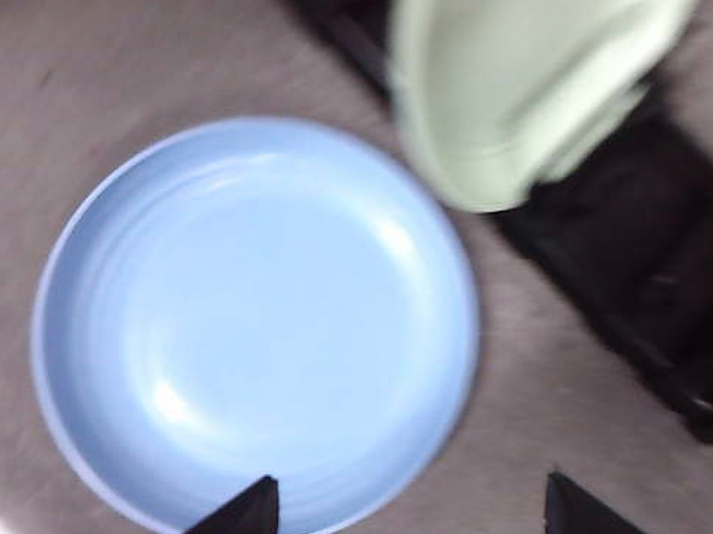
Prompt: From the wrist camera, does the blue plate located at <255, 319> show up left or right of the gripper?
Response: left

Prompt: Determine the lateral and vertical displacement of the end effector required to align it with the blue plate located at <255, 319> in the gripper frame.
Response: 7.8 cm to the left and 3.8 cm down

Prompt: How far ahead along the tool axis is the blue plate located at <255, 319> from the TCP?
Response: 20.5 cm

